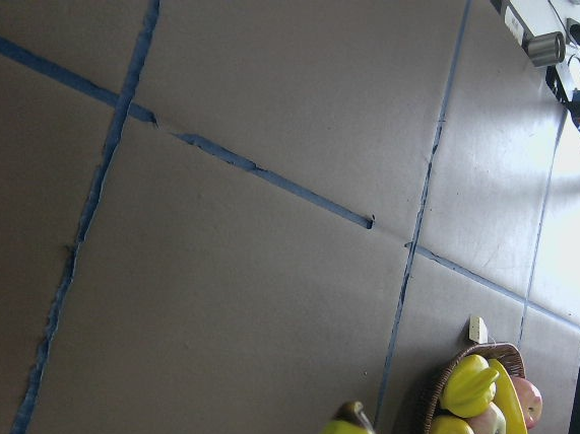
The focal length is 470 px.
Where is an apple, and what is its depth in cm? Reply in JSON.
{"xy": [530, 400], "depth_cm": 71.5}
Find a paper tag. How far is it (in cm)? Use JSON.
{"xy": [478, 335], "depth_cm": 72.5}
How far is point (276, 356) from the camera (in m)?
0.46
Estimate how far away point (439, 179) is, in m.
0.64
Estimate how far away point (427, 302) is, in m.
0.64
